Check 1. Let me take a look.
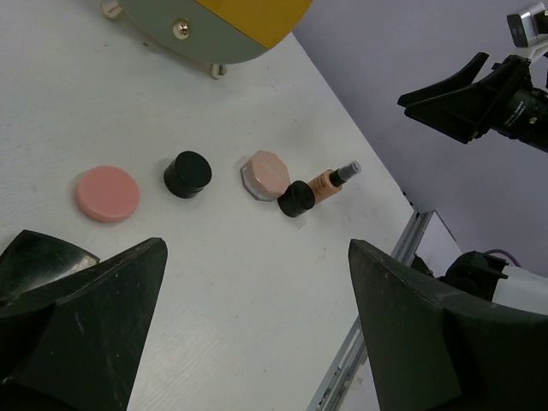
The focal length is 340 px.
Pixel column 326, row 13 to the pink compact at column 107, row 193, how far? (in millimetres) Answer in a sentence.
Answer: The actual distance between pixel column 326, row 13 and the pink compact at column 107, row 193 is close to 650 mm.
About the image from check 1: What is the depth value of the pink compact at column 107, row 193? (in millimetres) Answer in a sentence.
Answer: The distance between the lens and the pink compact at column 107, row 193 is 317 mm.
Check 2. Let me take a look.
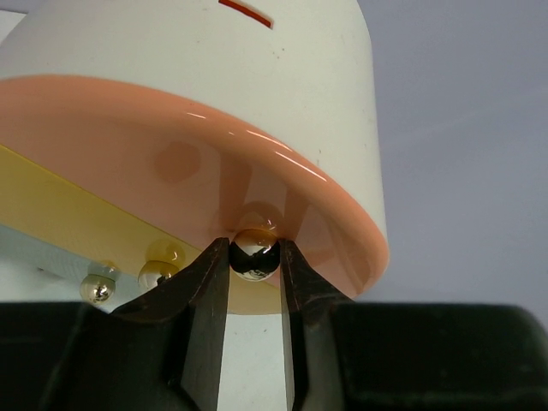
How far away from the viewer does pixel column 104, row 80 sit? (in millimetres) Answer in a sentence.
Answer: Pixel column 104, row 80 lies at roughly 99 mm from the camera.
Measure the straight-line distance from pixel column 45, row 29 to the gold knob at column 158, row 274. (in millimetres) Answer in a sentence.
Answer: Taking depth into account, pixel column 45, row 29 and the gold knob at column 158, row 274 are 125 mm apart.
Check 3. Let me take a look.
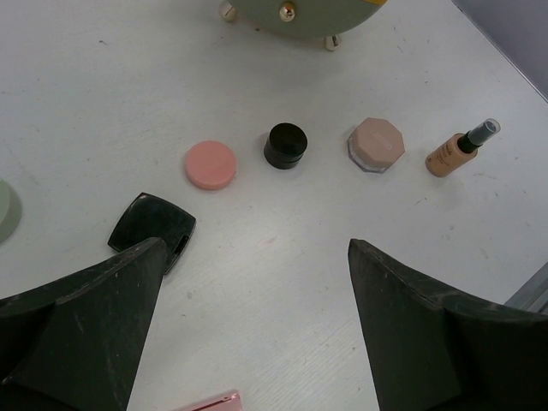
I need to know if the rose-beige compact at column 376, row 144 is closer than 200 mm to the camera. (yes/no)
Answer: No.
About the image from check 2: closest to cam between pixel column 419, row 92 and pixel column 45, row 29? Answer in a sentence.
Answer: Of pixel column 419, row 92 and pixel column 45, row 29, the one in front from the camera's view is pixel column 45, row 29.
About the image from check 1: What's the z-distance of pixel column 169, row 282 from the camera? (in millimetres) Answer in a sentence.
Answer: The distance between the lens and pixel column 169, row 282 is 337 mm.
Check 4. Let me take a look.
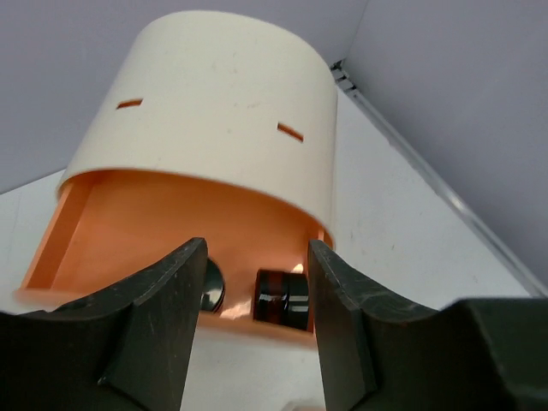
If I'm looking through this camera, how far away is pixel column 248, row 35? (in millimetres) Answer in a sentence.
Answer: Pixel column 248, row 35 lies at roughly 267 mm from the camera.
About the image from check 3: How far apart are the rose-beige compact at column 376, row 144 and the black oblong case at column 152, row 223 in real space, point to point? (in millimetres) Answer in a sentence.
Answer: The distance separating the rose-beige compact at column 376, row 144 and the black oblong case at column 152, row 223 is roughly 275 mm.
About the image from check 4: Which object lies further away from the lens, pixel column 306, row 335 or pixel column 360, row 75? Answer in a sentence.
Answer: Depth comparison of pixel column 306, row 335 and pixel column 360, row 75: the farther is pixel column 360, row 75.
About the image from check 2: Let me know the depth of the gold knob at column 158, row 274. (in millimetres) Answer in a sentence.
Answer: The camera depth at the gold knob at column 158, row 274 is 189 mm.
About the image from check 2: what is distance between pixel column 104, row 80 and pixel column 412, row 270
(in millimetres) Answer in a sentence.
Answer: From pixel column 104, row 80 to pixel column 412, row 270 it is 577 mm.
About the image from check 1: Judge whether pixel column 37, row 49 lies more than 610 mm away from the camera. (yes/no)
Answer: No.
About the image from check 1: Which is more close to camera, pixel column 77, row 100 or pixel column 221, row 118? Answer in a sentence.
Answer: Between pixel column 221, row 118 and pixel column 77, row 100, the nearer to the camera turns out to be pixel column 77, row 100.
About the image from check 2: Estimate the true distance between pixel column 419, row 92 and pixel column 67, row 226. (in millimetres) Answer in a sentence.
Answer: The real-world distance between pixel column 419, row 92 and pixel column 67, row 226 is approximately 486 mm.
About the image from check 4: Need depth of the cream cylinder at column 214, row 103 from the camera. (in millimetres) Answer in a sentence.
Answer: The cream cylinder at column 214, row 103 appears at a camera distance of 228 mm.
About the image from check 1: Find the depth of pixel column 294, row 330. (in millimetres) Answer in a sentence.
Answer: The camera sees pixel column 294, row 330 at a depth of 411 mm.
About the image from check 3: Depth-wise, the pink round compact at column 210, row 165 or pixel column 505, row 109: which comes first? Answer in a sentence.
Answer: The pink round compact at column 210, row 165 and pixel column 505, row 109 differ in depth, and the closer of them is the pink round compact at column 210, row 165.
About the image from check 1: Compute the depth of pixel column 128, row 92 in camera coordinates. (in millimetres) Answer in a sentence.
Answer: The estimated depth of pixel column 128, row 92 from the camera is 397 mm.
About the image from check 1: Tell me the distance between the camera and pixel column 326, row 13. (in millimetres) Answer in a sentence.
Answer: Relative to the camera, pixel column 326, row 13 sits at a depth of 731 mm.
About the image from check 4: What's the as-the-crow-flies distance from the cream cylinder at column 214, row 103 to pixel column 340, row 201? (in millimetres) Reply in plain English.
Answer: Straight-line distance, the cream cylinder at column 214, row 103 to pixel column 340, row 201: 312 mm.
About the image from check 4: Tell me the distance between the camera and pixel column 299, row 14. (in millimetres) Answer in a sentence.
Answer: The image puts pixel column 299, row 14 at a depth of 485 mm.
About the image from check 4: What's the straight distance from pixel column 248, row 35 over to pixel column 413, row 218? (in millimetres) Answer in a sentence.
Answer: Between pixel column 248, row 35 and pixel column 413, row 218, the distance is 360 mm.
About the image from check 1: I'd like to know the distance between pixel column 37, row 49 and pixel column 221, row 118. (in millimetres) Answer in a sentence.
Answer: Between pixel column 37, row 49 and pixel column 221, row 118, the distance is 222 mm.
